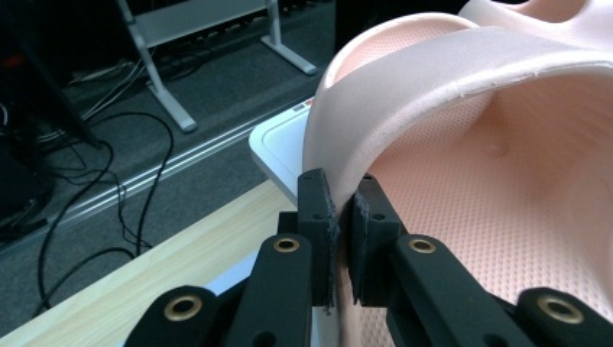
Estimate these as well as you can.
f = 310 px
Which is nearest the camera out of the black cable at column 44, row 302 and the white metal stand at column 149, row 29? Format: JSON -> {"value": "black cable"}
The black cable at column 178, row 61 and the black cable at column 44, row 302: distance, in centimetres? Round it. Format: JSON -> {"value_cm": 136}
